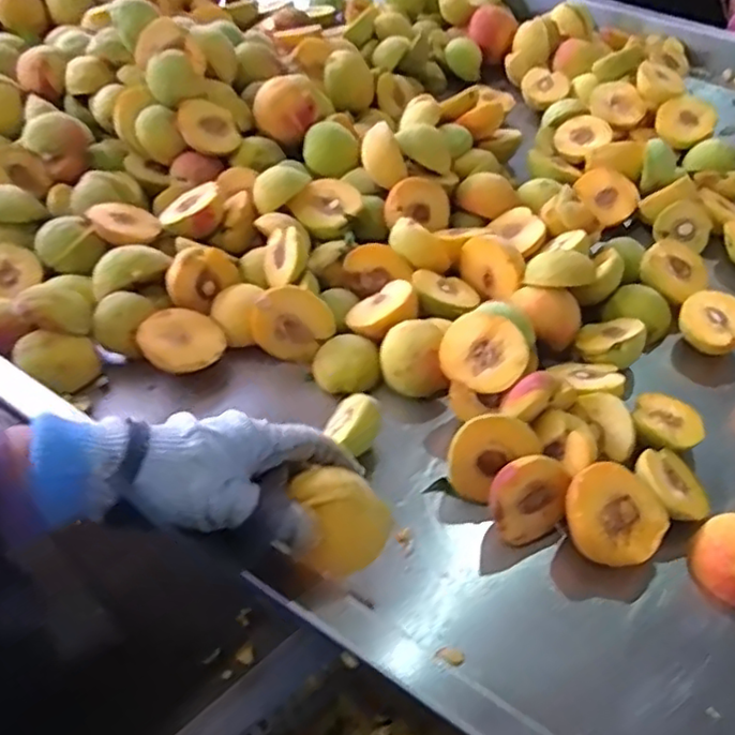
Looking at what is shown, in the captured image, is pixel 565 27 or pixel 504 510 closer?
pixel 504 510

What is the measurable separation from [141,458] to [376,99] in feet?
2.327

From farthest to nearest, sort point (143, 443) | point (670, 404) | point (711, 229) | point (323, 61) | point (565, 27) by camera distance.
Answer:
point (565, 27) > point (323, 61) > point (711, 229) > point (670, 404) > point (143, 443)

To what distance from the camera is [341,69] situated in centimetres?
89.2

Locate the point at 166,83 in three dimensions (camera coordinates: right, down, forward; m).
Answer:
(-0.210, -0.296, 0.795)

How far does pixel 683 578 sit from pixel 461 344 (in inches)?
9.53

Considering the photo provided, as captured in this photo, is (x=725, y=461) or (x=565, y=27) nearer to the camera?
(x=725, y=461)

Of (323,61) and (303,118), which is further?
(323,61)

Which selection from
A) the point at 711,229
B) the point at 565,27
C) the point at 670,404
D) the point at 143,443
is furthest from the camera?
the point at 565,27

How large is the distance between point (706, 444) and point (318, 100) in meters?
0.573

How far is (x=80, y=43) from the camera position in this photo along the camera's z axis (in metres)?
0.846

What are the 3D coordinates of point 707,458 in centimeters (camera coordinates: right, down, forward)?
(29.8, 7.9, 56.5)

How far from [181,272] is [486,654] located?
418 millimetres

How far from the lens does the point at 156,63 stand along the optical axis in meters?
0.794

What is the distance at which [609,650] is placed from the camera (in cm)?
42.0

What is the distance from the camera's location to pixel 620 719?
15.10 inches

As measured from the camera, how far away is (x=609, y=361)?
1.897 ft

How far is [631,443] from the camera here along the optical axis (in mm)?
496

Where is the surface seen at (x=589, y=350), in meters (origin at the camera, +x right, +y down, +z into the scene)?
(0.197, -0.013, 0.590)

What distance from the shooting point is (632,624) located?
17.03 inches

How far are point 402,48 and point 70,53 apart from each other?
15.87 inches

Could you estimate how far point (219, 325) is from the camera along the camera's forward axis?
63.4 centimetres

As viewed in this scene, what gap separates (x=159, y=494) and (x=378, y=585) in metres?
0.179
